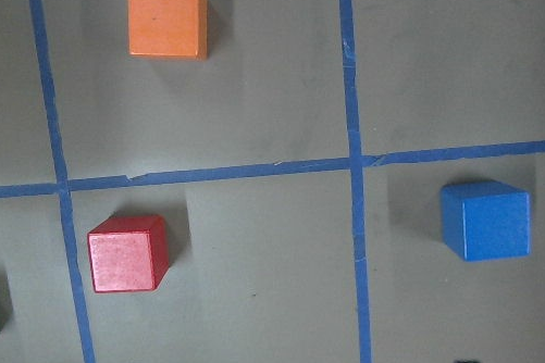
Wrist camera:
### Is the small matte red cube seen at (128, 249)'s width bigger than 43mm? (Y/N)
Y

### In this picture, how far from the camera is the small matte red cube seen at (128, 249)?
Approx. 382mm

